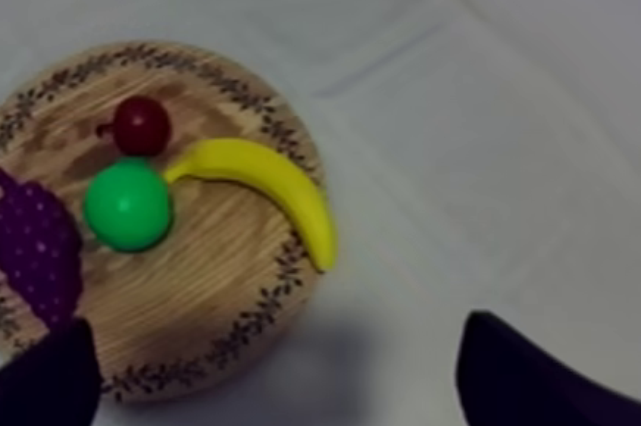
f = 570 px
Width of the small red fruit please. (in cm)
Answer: 4.9 centimeters
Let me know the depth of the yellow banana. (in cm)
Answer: 43.3 centimeters
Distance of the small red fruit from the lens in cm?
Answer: 42.9 centimeters
